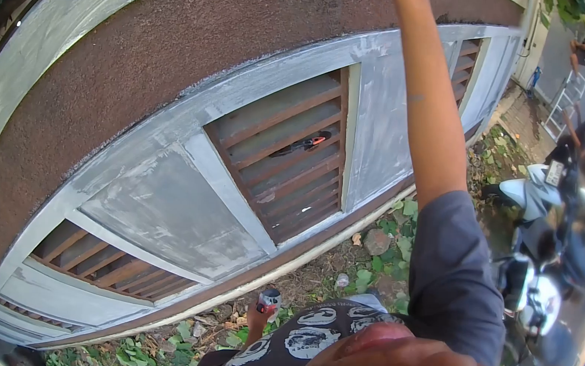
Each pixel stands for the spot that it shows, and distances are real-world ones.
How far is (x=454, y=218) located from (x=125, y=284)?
3.556 feet

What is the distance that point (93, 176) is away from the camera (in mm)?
304

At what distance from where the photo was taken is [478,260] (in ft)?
0.645

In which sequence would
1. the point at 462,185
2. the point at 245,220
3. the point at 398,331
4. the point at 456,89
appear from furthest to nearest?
the point at 456,89 > the point at 245,220 > the point at 462,185 > the point at 398,331

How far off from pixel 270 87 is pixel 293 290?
138.4cm

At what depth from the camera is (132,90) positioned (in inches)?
10.69

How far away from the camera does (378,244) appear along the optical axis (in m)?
1.515

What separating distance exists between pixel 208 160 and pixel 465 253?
1.549ft

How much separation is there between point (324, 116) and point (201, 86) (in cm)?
37.7

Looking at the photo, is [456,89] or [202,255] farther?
[456,89]

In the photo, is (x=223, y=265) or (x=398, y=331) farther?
(x=223, y=265)

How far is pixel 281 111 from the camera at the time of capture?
0.513 m

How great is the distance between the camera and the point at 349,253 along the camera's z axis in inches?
60.07

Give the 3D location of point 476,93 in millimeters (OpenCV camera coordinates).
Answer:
(1124, -536, 957)

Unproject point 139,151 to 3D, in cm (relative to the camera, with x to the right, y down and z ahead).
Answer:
(-28.0, -5.7, 34.5)

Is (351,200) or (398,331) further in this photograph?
(351,200)

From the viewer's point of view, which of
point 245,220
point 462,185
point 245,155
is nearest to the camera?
point 462,185

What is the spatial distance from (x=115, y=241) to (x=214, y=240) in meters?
0.334

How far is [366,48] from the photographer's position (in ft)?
1.352

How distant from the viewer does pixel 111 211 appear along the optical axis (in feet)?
1.310

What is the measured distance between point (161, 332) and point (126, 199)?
4.924ft

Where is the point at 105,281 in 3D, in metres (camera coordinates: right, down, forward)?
(-0.745, 0.398, 0.611)

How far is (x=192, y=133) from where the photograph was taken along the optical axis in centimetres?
38.0
